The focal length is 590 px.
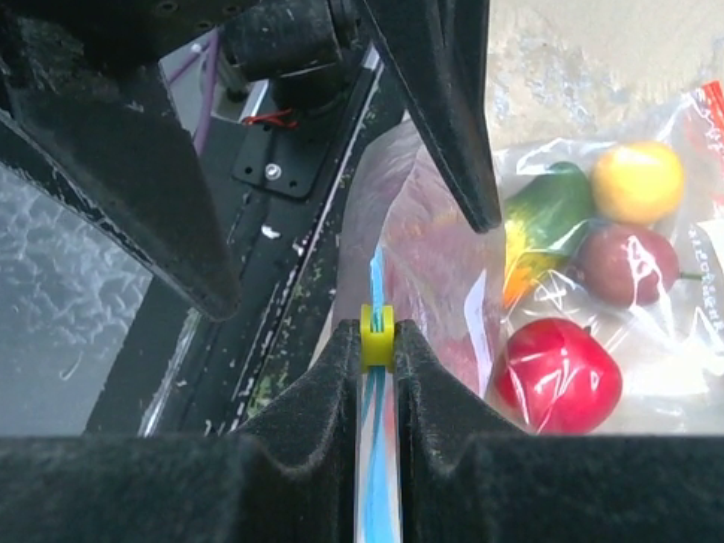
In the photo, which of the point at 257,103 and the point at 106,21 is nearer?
the point at 106,21

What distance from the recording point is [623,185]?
0.398m

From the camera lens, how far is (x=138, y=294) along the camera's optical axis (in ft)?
1.561

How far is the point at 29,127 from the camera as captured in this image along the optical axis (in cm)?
12.2

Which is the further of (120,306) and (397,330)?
(120,306)

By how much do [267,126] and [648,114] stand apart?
312mm

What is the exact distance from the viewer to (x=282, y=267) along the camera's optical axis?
0.471m

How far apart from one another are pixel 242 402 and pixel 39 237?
0.226 m

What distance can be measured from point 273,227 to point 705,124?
355 mm

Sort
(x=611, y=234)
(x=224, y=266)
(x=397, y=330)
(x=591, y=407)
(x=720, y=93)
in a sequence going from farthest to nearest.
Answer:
1. (x=720, y=93)
2. (x=611, y=234)
3. (x=591, y=407)
4. (x=224, y=266)
5. (x=397, y=330)

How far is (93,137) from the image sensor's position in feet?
0.445

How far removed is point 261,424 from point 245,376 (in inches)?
15.14

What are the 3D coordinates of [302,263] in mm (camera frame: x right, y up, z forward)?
(-48, 7, 473)

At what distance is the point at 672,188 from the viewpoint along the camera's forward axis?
396mm

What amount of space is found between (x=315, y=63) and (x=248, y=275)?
0.173 meters

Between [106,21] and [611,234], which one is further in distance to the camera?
[611,234]

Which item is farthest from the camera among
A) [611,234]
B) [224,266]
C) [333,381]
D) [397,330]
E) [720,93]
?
[720,93]

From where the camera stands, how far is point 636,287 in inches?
15.15

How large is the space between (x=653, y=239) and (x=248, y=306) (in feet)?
0.988

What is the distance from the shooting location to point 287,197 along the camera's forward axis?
481mm

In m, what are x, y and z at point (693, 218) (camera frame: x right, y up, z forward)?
(0.253, 0.040, 0.435)

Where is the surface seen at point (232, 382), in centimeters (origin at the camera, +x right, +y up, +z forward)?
(-9.9, -8.5, 45.4)

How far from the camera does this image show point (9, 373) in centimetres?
47.4
